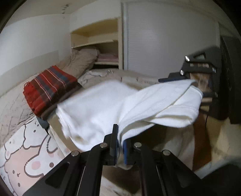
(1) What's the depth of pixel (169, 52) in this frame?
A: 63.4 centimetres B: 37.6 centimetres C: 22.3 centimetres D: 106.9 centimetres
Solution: A
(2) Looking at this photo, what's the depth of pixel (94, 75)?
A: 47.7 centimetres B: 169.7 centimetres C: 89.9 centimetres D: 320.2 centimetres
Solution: C
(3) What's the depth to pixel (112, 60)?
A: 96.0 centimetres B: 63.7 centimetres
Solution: A
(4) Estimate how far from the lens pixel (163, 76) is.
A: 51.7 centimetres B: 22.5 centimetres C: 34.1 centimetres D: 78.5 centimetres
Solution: D
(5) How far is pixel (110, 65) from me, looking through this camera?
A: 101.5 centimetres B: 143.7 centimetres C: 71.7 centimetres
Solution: A
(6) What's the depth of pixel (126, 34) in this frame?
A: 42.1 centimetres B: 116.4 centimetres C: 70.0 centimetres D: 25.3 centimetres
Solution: C
